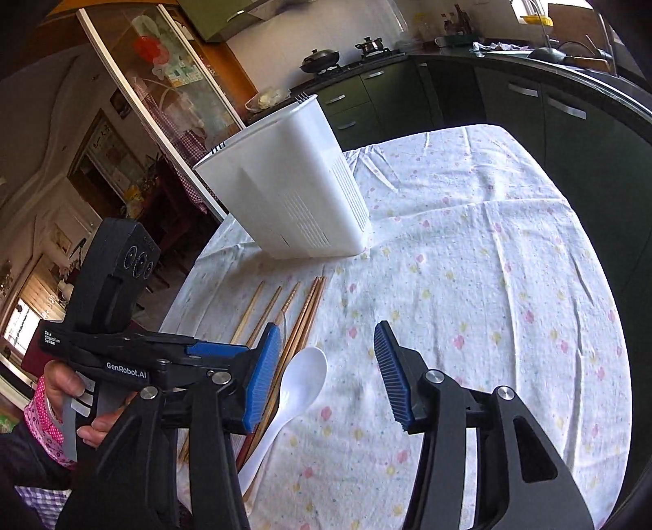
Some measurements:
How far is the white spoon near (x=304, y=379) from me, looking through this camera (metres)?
About 0.195 m.
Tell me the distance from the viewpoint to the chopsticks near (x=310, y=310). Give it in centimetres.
About 24.0 cm.
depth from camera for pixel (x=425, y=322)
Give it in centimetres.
About 18.1 cm.
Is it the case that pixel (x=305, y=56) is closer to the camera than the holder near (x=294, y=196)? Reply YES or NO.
NO.
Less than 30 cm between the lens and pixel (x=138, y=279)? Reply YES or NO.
YES.
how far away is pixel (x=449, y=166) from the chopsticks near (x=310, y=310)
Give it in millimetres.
About 261 mm.
